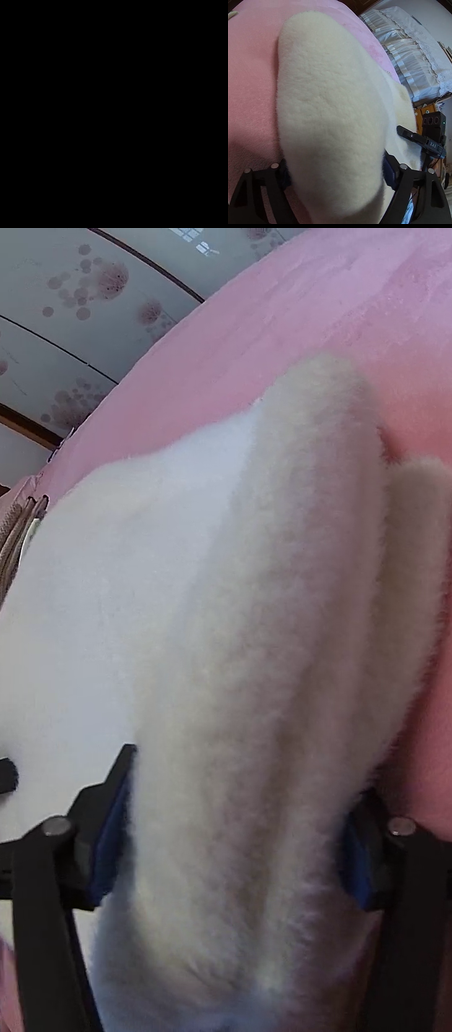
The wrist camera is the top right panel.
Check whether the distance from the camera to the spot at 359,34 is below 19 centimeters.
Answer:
No.
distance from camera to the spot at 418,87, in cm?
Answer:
76.8
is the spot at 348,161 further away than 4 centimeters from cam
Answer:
Yes.
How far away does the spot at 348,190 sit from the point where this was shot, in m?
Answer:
0.058
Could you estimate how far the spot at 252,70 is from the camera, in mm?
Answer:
83
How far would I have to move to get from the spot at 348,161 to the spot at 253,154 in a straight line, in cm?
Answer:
8.3
